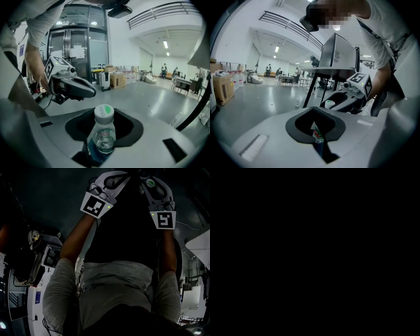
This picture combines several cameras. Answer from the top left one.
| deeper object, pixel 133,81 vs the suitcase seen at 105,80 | Pixel 133,81 |
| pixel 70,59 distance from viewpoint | 1.67 m |
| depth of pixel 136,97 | 1.10 m |
